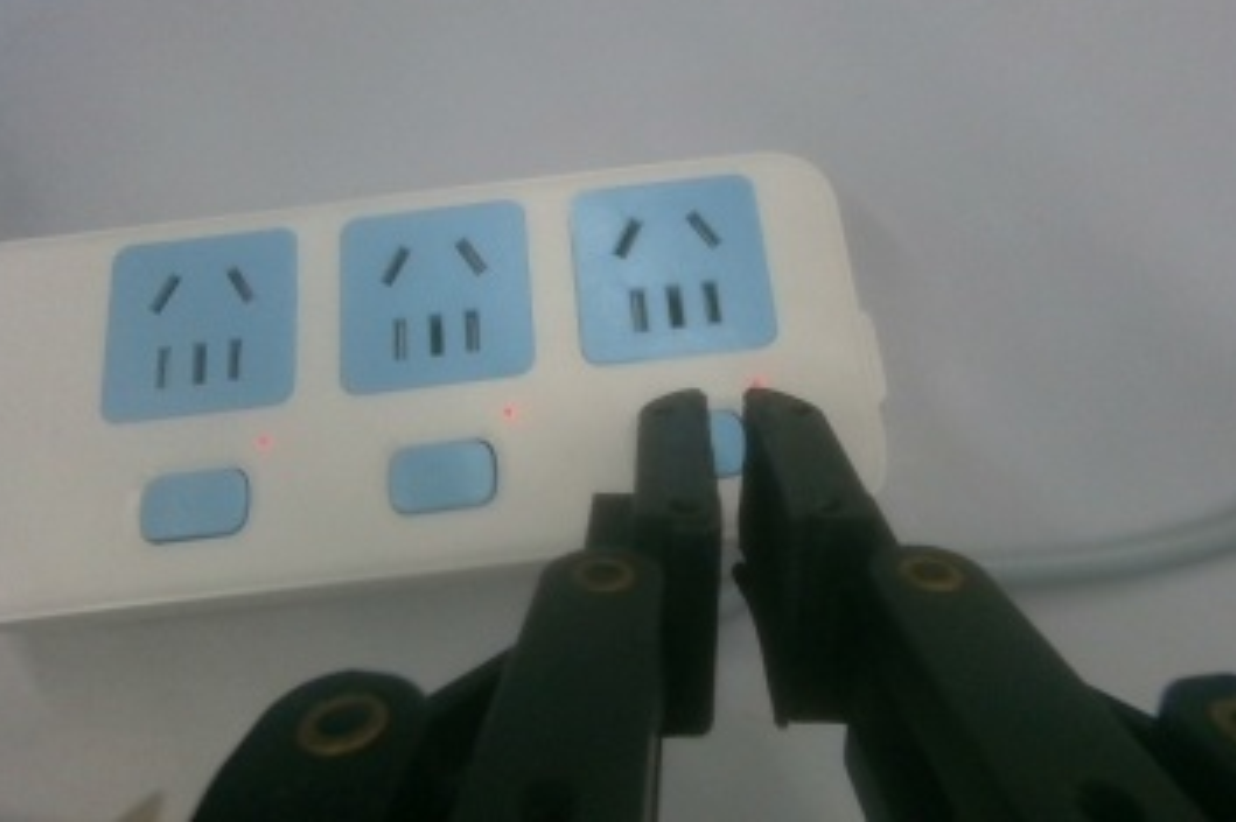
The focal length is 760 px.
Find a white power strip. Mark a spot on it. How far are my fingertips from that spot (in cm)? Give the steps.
Where the fingertips would meet: at (717, 446), depth ≈ 11.2 cm
White power strip: at (267, 404), depth ≈ 13.1 cm
Ahead = object depth - fingertip depth = 13.1 - 11.2 = 1.9 cm
Right of the fingertips ≈ -7.6 cm
Down from the fingertips ≈ -0.6 cm
Distance = √(ahead² + right² + down²) = √(1.9² + (-7.6)² + (-0.6)²) = 7.9 cm
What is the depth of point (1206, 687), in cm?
5.8
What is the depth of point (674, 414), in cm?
9.7
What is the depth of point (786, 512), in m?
0.077
